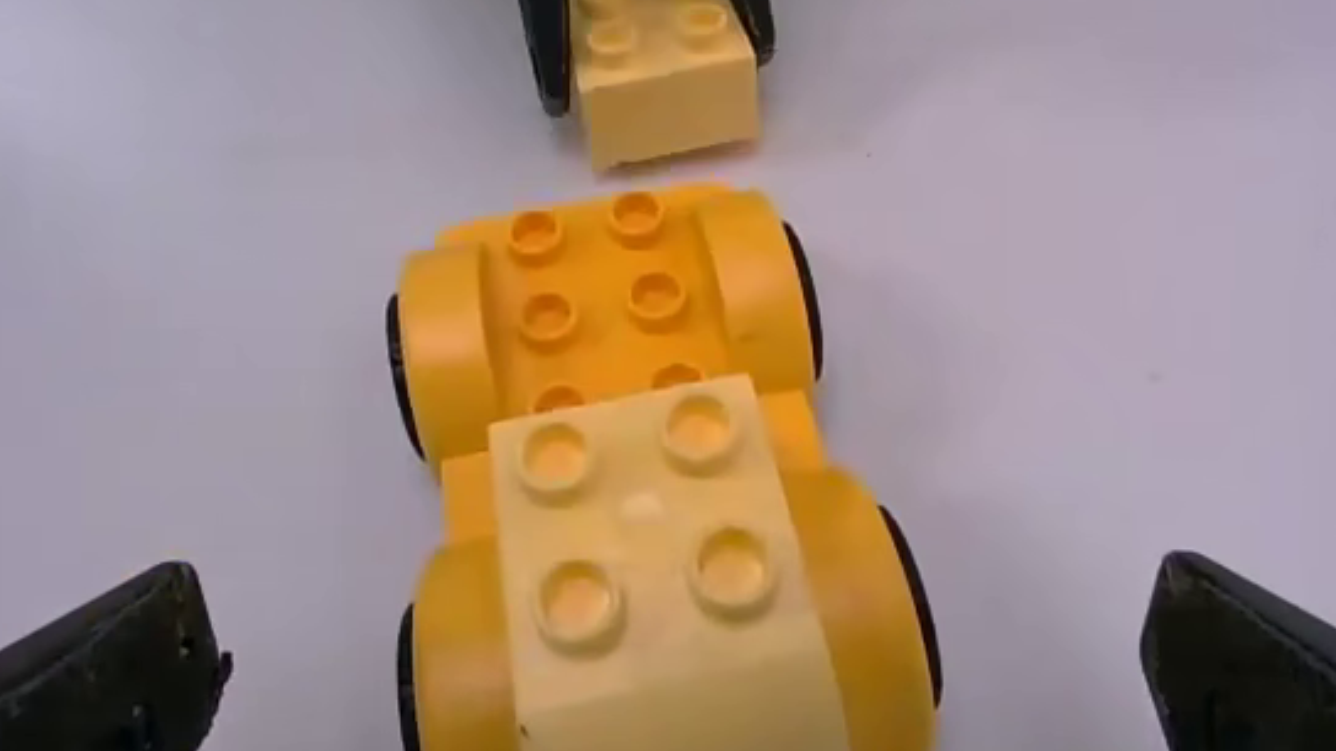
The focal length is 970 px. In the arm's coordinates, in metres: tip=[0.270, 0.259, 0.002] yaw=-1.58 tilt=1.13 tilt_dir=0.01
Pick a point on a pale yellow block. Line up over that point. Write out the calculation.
Pale yellow block: pixel (674, 673)
Spot straight below the gripper: (681, 621)
Error right in the picture: about -0.001 m
Error up in the picture: about -0.005 m
Picture right, in the arm's axes = (cos(yaw), sin(yaw)) = (cos(-1.58), sin(-1.58)) = (-0.009, -1.000)
Picture up, in the arm's axes = (-sin(yaw), cos(yaw)) = (1.000, -0.009)
Move = error right * picture right + error up * picture up = -0.001 * (-0.009, -1.000) + (-0.005) * (1.000, -0.009) = (-0.005, 0.001) m
Target = tip + move = (0.270, 0.259) + (-0.005, 0.001) = (0.265, 0.260) m
Length of the move = sqrt((-0.005)^2 + 0.001^2) = 0.005 m
Already lined up (within 0.02 m)? 0.005 < 0.02, so yes
